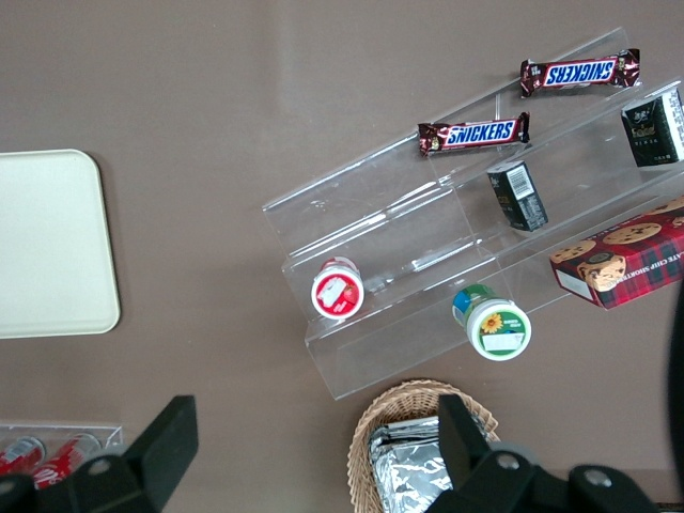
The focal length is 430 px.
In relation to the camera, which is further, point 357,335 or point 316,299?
point 357,335

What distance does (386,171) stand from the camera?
549 millimetres

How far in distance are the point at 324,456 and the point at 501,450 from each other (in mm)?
584

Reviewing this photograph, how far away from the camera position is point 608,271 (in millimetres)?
359

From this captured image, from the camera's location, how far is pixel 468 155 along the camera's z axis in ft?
1.789

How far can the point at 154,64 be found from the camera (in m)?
0.532

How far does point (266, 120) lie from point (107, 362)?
40.9 cm

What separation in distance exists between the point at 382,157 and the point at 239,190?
19.1 cm

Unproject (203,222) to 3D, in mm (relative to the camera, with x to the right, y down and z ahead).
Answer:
(-194, -41, 567)

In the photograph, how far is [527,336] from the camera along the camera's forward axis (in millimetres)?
351

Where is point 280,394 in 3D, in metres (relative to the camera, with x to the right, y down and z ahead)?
(-0.098, 0.204, 0.610)

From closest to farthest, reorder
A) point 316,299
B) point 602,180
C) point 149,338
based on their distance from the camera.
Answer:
1. point 316,299
2. point 602,180
3. point 149,338

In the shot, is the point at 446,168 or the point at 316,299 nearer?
the point at 316,299

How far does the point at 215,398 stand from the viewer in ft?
2.008

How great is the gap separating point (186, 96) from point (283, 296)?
28.7 centimetres

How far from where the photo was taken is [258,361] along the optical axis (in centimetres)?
60.2

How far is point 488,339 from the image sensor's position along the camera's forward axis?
35.9 centimetres

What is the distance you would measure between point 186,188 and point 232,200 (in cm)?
6.1

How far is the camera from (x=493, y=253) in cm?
48.4

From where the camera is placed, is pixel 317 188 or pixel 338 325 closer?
pixel 338 325

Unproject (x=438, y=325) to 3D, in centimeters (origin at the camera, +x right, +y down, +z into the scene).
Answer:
(10.7, 8.6, 50.4)

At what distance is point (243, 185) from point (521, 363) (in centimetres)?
45.4

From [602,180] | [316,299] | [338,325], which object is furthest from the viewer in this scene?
[602,180]
